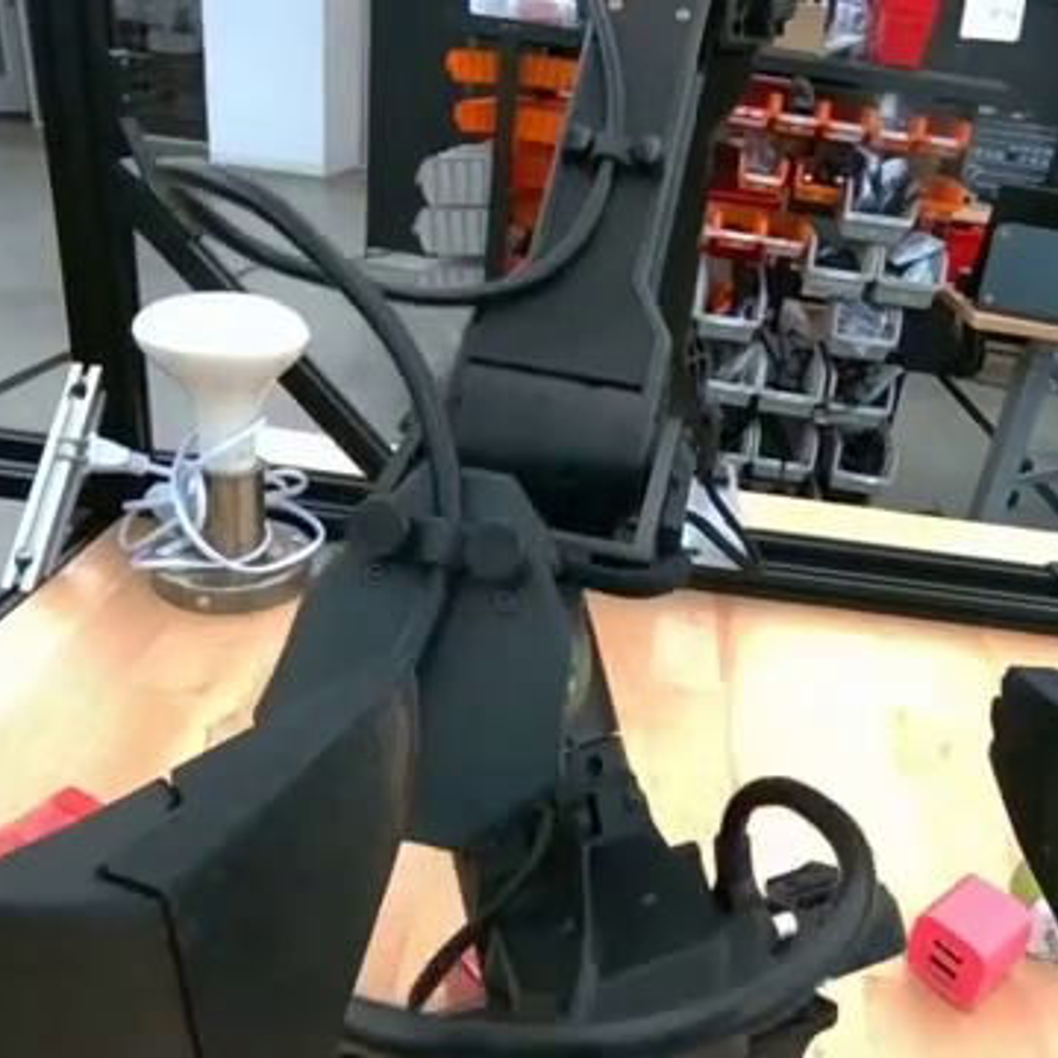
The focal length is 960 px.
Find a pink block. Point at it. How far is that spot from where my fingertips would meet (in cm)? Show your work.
Where the fingertips would meet: pixel (702, 698), depth ≈ 10.9 cm
Pink block: pixel (971, 927), depth ≈ 37.7 cm
Ahead = object depth - fingertip depth = 37.7 - 10.9 = 26.8 cm
Right of the fingertips ≈ 13.4 cm
Down from the fingertips ≈ 13.7 cm
Straight-line distance = sqrt(ahead^2 + right^2 + down^2) = sqrt(26.8^2 + 13.4^2 + 13.7^2) = 32.9 cm
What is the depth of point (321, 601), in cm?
19.1
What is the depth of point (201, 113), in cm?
506.1
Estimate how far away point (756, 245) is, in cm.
208.9
